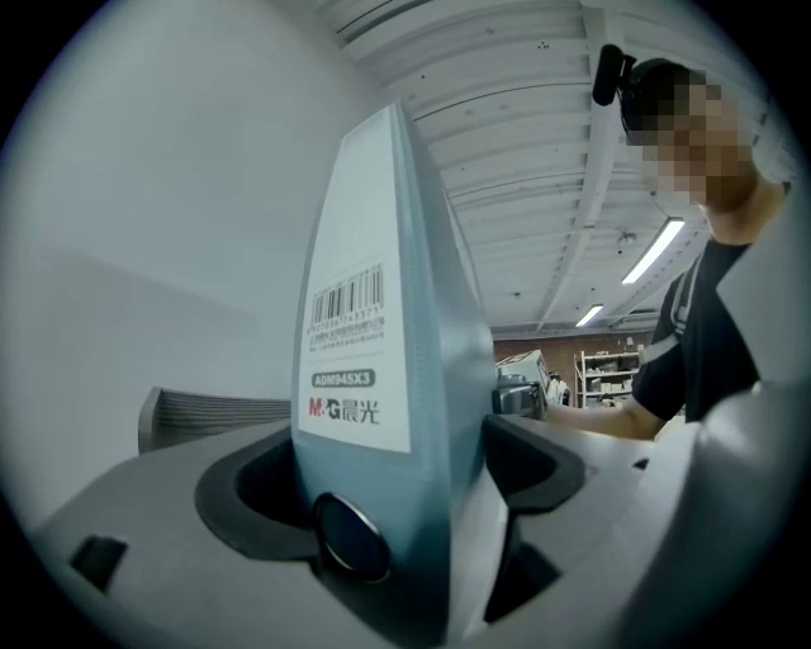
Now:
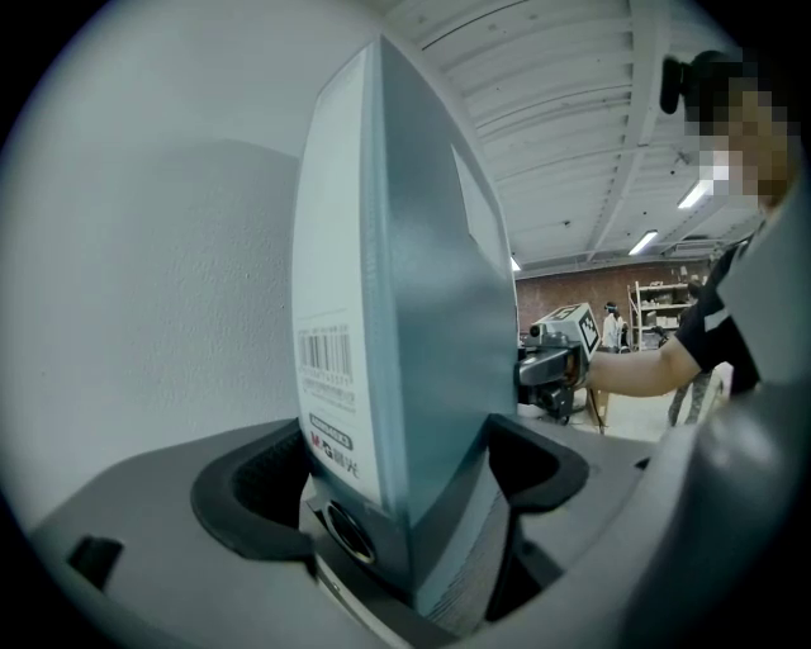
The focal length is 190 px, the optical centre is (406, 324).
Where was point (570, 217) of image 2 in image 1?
[521, 289]
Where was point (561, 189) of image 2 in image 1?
[513, 264]
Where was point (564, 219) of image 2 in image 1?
[515, 291]
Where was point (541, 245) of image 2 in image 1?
[494, 311]
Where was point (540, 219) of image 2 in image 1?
[493, 289]
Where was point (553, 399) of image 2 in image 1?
hidden
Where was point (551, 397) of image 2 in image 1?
hidden
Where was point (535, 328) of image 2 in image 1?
hidden
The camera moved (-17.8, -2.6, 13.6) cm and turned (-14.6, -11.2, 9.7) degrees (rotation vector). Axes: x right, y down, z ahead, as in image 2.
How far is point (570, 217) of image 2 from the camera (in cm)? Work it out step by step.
In image 1: (521, 289)
Lens distortion: too large to triangulate
Depth by eye ≈ 212.8 cm
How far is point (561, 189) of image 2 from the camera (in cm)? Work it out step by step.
In image 1: (513, 264)
Lens distortion: too large to triangulate
Depth by eye ≈ 160.7 cm
